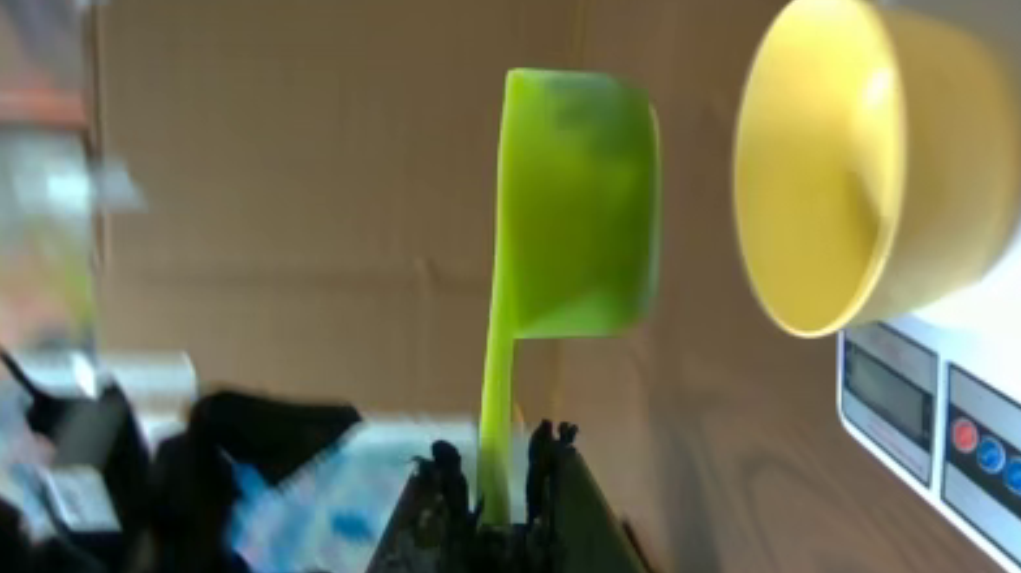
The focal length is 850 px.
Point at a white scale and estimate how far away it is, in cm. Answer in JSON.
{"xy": [1006, 391], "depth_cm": 27.6}
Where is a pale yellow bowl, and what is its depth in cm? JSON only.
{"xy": [826, 227], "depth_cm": 33.4}
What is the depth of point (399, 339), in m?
1.113
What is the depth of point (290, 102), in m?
1.043
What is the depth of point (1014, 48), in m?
0.254
